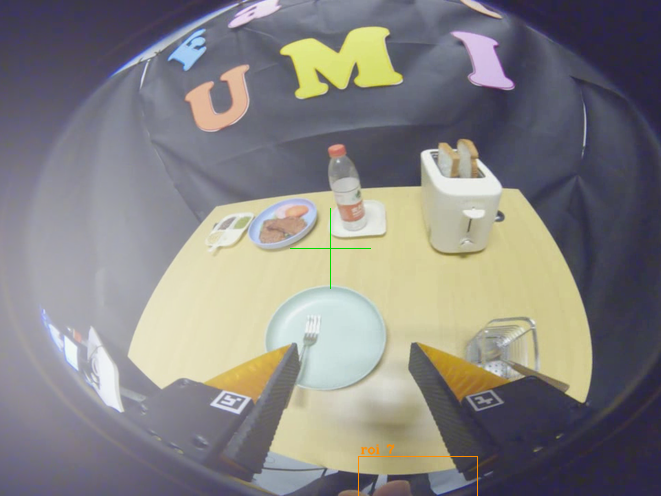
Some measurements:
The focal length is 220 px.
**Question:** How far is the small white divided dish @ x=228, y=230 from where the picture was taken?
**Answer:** 635mm

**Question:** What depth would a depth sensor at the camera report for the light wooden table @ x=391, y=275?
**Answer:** 409mm

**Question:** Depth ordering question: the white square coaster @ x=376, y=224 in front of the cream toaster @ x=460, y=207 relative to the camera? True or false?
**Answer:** false

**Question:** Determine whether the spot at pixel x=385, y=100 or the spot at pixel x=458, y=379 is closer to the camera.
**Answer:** the spot at pixel x=458, y=379

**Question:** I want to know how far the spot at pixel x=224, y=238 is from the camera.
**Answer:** 612mm

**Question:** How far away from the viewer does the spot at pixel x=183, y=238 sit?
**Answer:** 938mm

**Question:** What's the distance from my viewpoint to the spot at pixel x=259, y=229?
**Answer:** 596mm

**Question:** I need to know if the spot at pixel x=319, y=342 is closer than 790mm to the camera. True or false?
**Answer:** true

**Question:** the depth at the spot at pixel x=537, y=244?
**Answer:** 340mm

